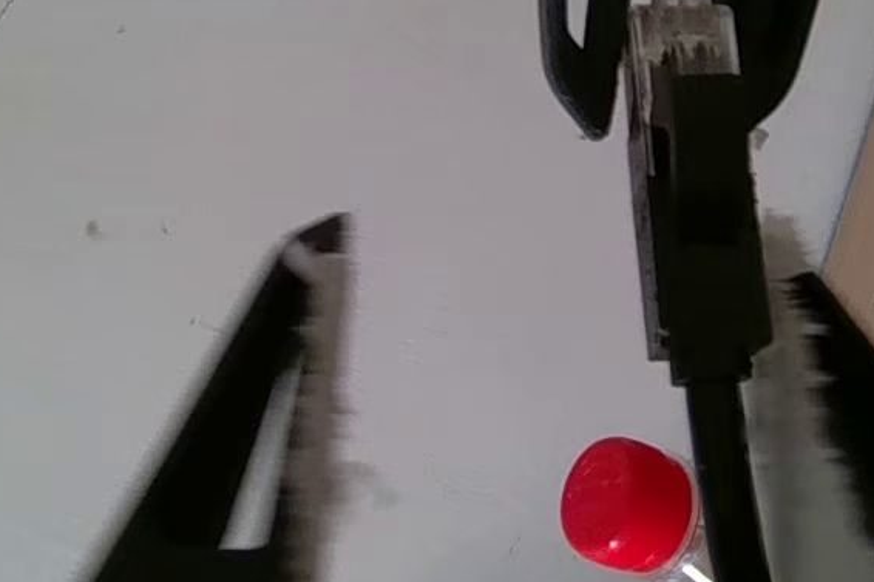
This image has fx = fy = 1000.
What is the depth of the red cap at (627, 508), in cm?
24.0
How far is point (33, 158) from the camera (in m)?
0.36
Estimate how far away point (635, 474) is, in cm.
24.6
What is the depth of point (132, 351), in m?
0.38
